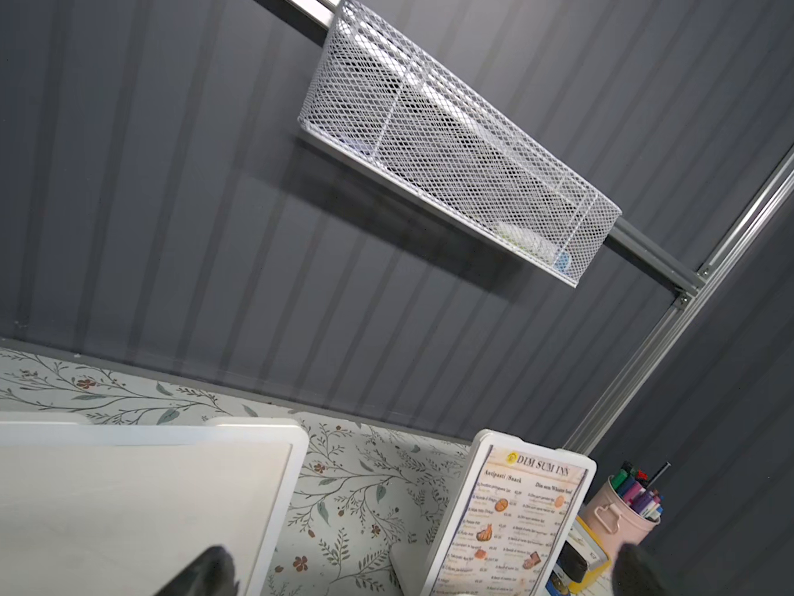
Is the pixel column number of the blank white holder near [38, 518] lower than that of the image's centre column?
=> Yes.
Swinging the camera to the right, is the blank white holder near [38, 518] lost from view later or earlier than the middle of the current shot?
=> Earlier.
